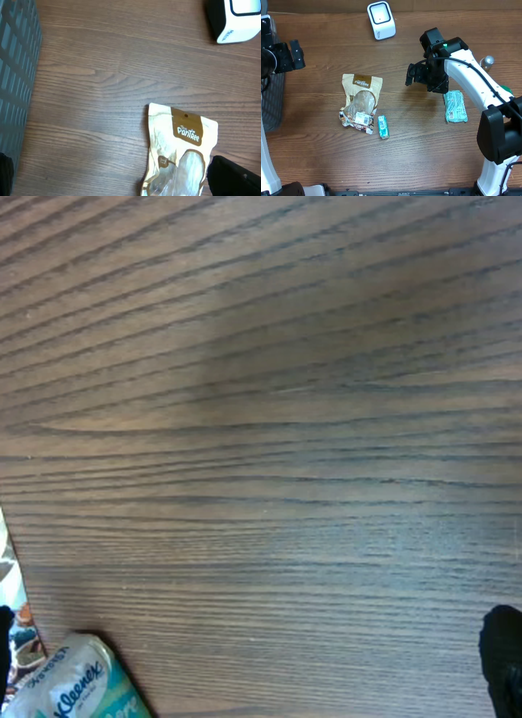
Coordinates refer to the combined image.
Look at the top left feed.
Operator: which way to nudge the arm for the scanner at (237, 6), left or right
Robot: Right, I think.
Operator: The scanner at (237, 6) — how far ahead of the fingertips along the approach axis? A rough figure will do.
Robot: Approx. 36 centimeters.
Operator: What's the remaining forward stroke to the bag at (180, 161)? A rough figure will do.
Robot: 20 centimeters forward.
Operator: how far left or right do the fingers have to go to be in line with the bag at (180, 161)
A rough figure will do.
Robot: Looks like 13 centimeters to the right.
